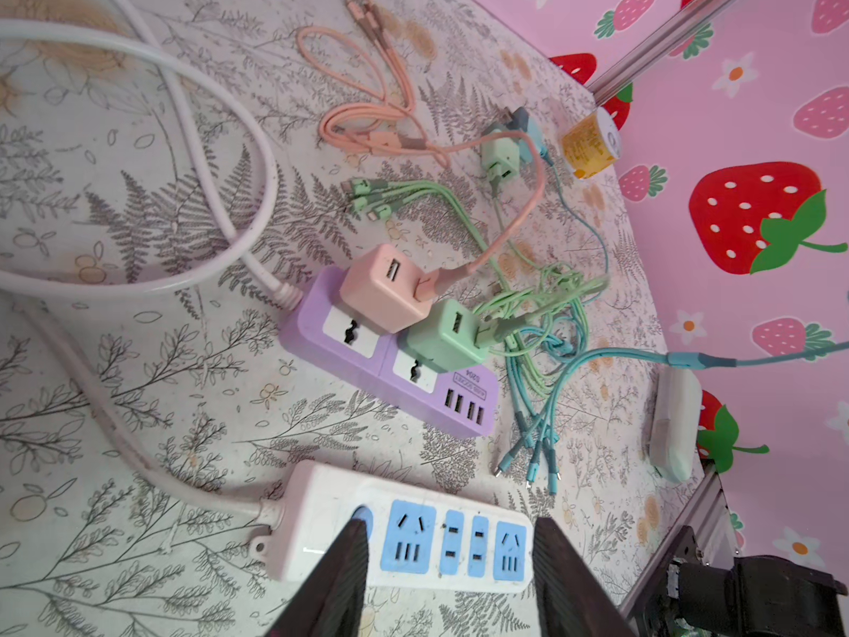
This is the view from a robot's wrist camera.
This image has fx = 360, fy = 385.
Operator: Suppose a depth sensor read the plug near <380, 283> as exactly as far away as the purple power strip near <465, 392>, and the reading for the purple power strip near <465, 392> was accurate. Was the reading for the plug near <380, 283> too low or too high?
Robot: too high
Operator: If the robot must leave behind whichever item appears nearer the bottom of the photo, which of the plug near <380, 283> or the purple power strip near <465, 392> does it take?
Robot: the plug
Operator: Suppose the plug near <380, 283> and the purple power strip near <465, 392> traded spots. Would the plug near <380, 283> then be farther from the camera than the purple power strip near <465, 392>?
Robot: yes
